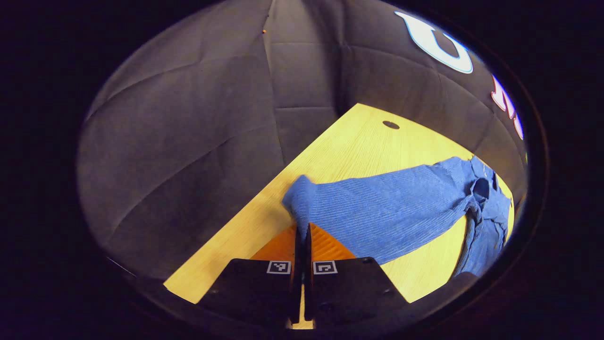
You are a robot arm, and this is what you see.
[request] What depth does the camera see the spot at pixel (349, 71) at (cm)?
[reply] The depth is 43.8 centimeters.
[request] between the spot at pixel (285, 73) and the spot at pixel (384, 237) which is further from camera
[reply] The spot at pixel (285, 73) is further.
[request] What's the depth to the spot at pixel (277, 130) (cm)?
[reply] I'd say 64.0 centimeters.
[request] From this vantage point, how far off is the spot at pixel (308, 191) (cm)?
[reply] Estimated at 18.6 centimeters.
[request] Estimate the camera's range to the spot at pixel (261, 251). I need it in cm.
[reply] 9.1 centimeters or so.
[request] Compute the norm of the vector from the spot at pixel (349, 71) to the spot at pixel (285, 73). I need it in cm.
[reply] It's about 25.3 centimeters.
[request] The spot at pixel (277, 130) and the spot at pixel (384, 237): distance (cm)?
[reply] Just about 62.0 centimeters.
